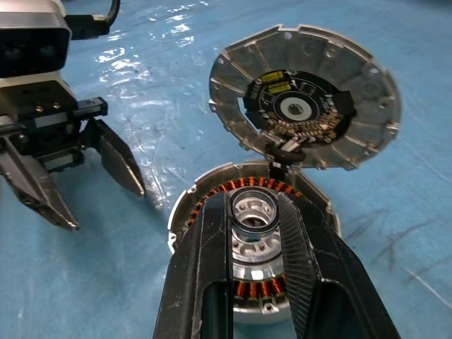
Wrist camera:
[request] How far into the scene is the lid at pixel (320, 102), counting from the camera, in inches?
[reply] Around 5.2 inches
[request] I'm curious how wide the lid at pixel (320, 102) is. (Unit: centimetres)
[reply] Around 8.6 centimetres
